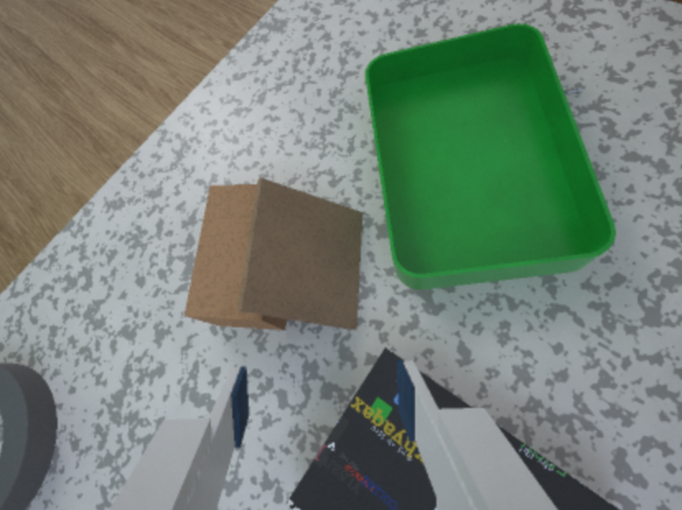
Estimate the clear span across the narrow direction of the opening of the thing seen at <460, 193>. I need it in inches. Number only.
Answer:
4.5
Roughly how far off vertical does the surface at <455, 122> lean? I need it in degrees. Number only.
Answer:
90
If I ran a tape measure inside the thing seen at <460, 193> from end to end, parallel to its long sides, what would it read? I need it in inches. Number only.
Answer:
6.5
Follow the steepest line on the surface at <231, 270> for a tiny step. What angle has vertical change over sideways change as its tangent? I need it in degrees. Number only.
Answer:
0
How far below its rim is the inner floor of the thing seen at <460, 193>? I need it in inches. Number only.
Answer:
1.2
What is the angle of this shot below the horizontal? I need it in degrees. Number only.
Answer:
70
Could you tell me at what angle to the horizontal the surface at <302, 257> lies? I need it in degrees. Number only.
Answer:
45
